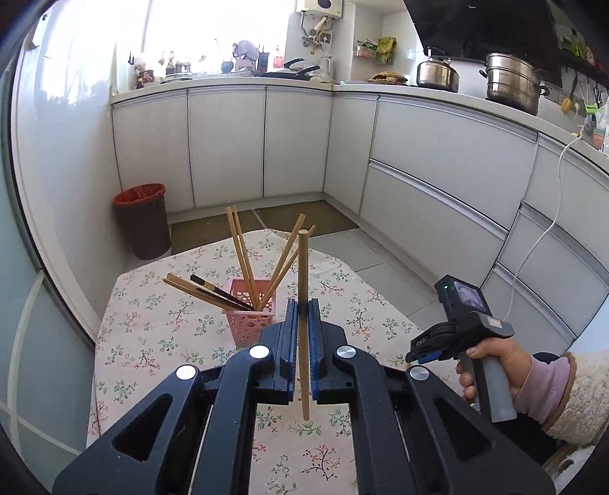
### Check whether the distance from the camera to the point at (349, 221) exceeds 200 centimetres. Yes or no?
No.

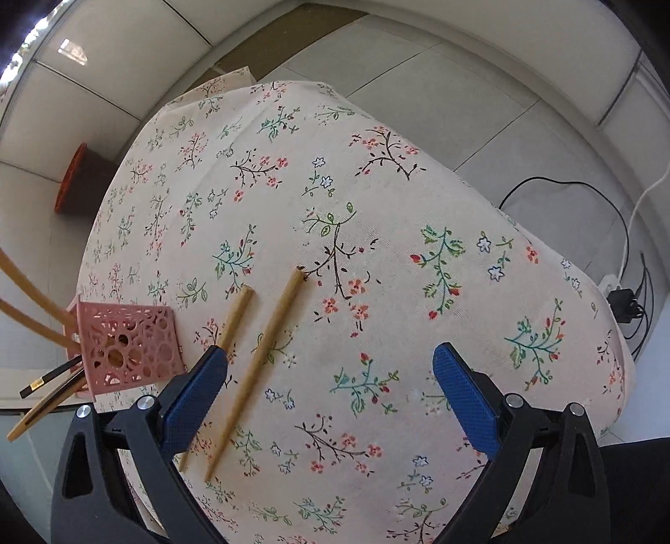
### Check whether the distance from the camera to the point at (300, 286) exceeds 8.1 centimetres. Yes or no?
Yes.

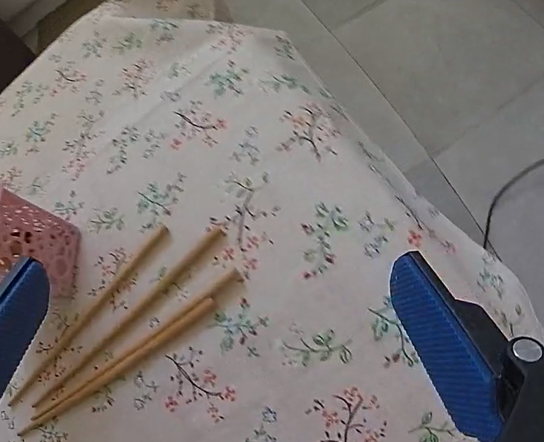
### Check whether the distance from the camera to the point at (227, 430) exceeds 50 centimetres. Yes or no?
No.

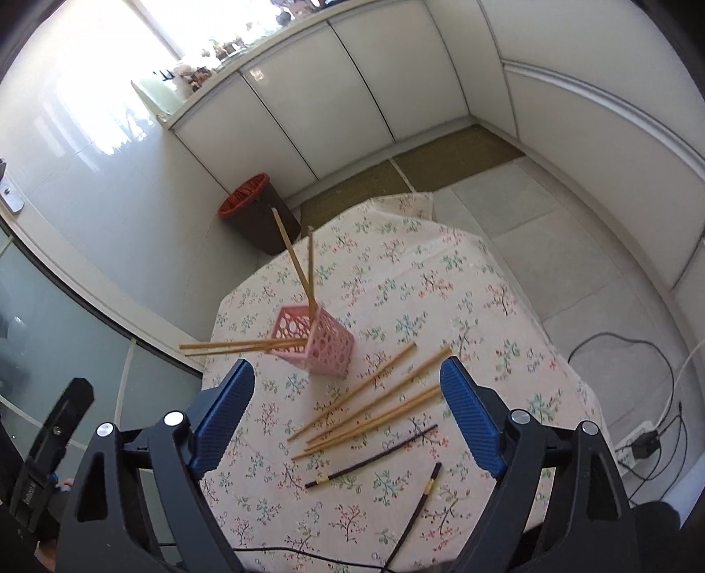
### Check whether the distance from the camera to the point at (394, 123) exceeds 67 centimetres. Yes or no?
Yes.

